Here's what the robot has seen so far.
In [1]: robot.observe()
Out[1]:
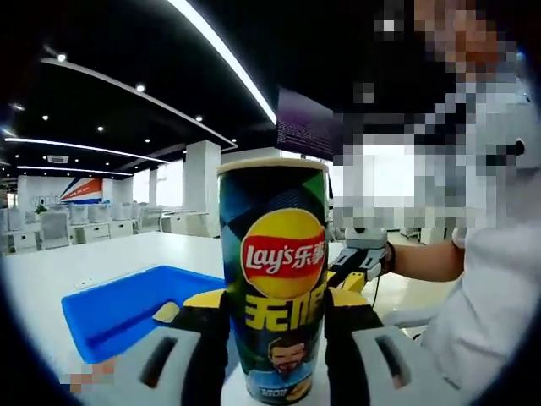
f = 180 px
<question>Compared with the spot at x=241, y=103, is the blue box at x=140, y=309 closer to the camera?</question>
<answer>yes</answer>
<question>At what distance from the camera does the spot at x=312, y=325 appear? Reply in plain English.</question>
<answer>Around 8.5 cm.</answer>
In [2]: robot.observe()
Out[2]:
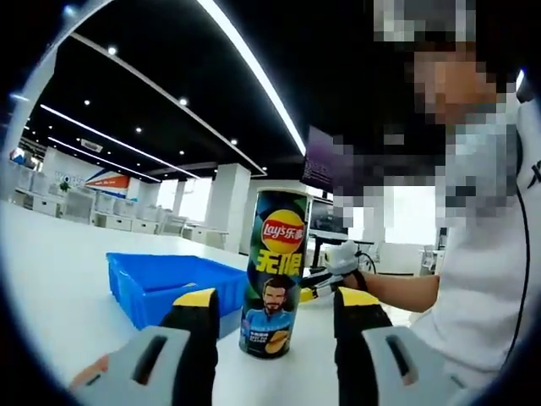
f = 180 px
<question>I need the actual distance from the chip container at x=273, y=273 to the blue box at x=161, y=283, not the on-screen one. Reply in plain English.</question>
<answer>roughly 26.9 cm</answer>
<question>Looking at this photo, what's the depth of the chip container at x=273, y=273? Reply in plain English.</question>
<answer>Depth: 16.9 cm.</answer>
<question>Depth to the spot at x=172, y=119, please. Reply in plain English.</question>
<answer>I'd estimate 287.7 cm.</answer>
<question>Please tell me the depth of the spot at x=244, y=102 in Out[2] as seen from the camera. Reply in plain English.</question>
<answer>Looks like 251.1 cm.</answer>
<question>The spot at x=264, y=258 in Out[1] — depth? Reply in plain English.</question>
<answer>7.6 cm, roughly.</answer>
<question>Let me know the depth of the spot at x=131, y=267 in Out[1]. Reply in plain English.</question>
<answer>Maybe 39.2 cm.</answer>
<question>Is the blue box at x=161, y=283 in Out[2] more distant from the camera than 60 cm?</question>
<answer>no</answer>
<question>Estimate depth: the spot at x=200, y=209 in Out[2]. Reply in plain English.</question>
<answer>Depth: 531.1 cm.</answer>
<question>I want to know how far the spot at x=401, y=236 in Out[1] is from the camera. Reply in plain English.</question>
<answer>Looks like 358.8 cm.</answer>
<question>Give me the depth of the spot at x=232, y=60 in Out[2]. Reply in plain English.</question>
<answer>About 167.5 cm.</answer>
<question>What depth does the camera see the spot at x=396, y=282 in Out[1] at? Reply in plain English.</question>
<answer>I'd estimate 169.5 cm.</answer>
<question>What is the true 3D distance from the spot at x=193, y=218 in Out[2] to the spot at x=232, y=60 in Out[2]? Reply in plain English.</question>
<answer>That's roughly 479.1 cm.</answer>
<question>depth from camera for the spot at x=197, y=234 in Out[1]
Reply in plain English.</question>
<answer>Close to 377.4 cm.</answer>
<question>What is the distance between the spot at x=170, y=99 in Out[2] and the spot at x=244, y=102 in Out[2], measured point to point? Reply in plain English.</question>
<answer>Best guess: 123.9 cm.</answer>
